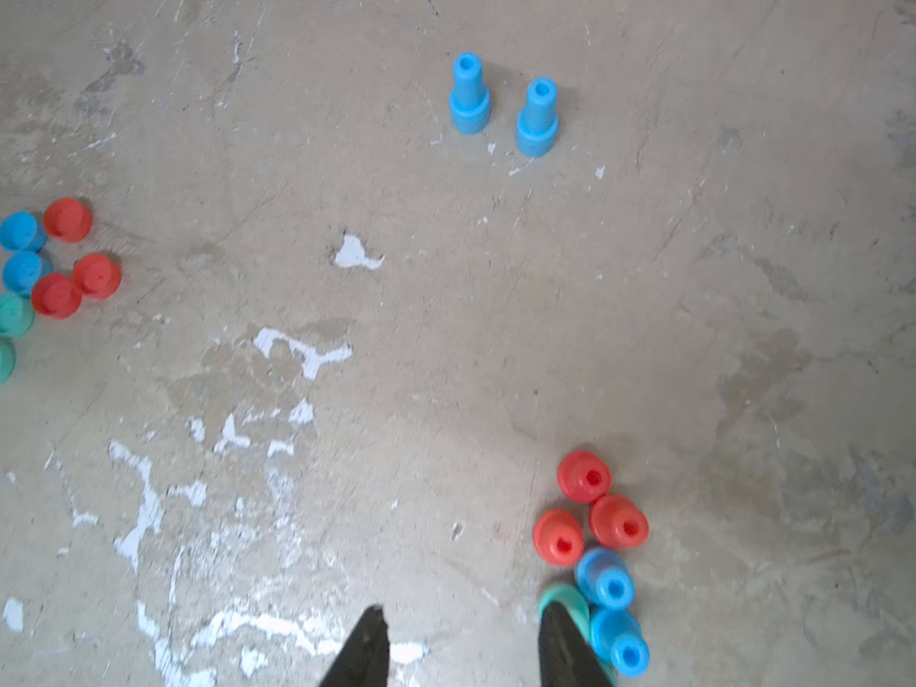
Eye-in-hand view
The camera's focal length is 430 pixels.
Q1. Do you know how wide the red cap at (x=618, y=521) is?
A1. 27mm

Q2. Estimate depth: the red cap at (x=618, y=521).
A2. 205mm

